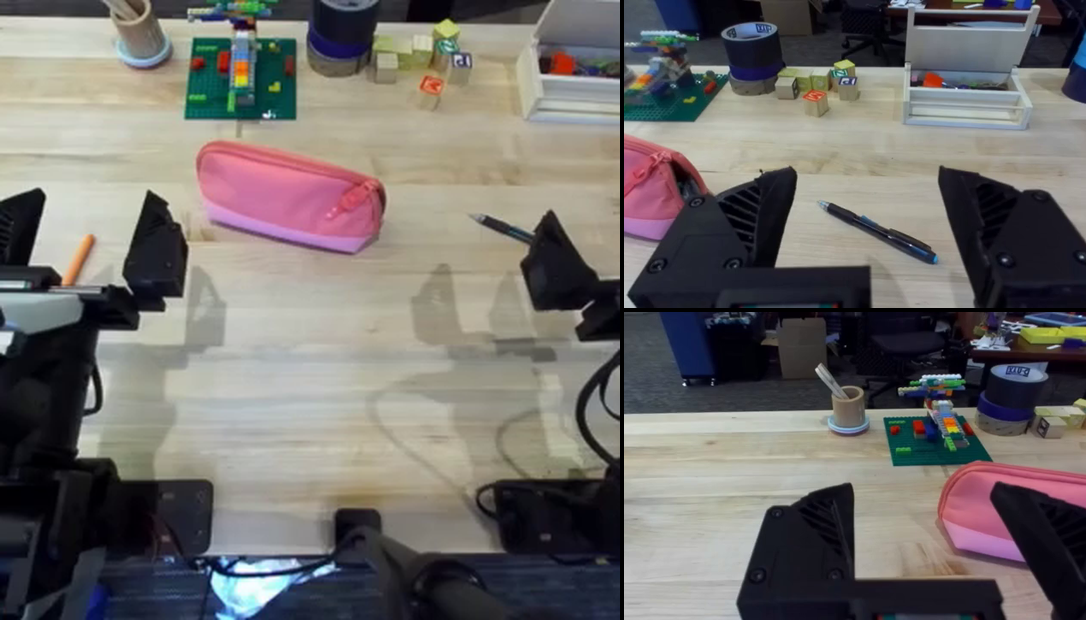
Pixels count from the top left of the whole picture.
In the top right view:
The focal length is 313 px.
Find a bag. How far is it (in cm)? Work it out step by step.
Location: (635, 184)
Opposite edges: (626, 231), (652, 144)
Span in pixels = √((652 − 626)² + (231 − 144)²) = 91 px
Physical span ≈ 9.5 cm
Distance = focal length × physical span ÷ span in pixels = 313 × 9.5 ÷ 91 = 32.7 cm
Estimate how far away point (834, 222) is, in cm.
34.6
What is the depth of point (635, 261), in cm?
31.4
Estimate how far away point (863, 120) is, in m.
0.49
